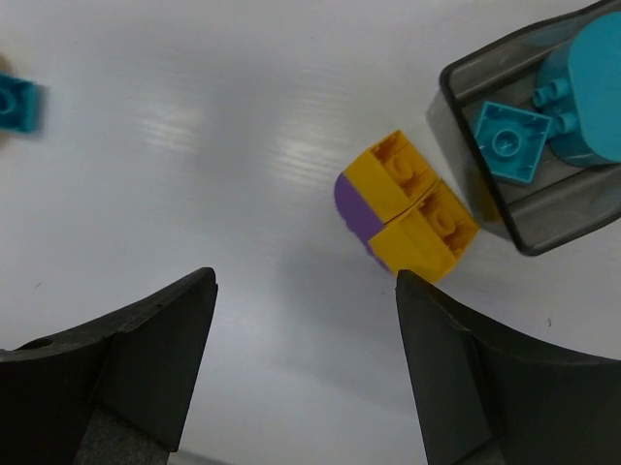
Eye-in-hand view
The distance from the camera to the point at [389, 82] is 20.7 centimeters.
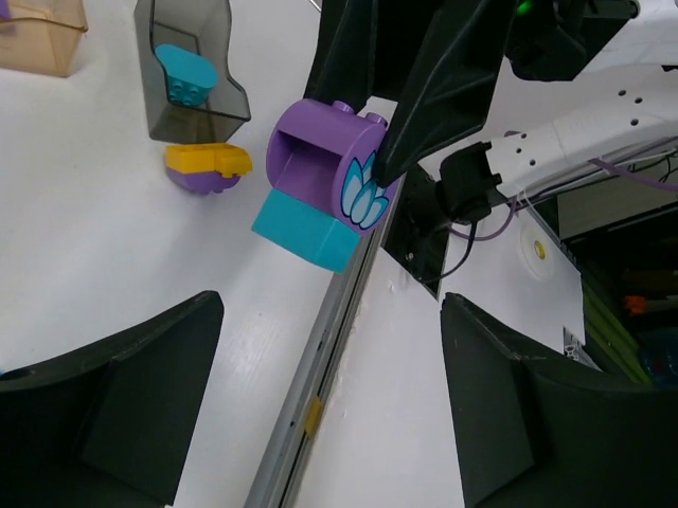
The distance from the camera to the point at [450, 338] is 13.1 centimeters.
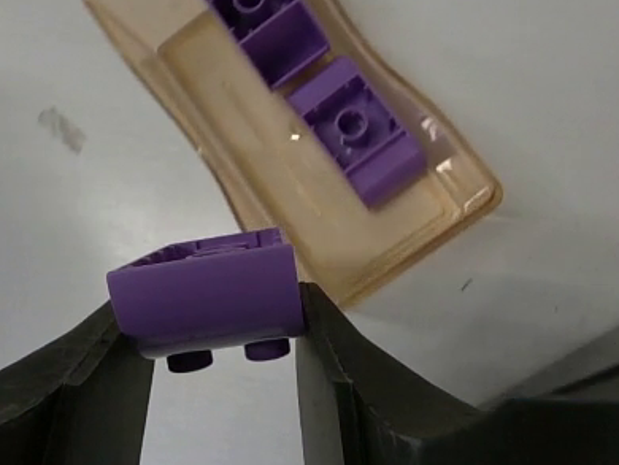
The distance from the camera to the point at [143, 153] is 29.3 centimeters.
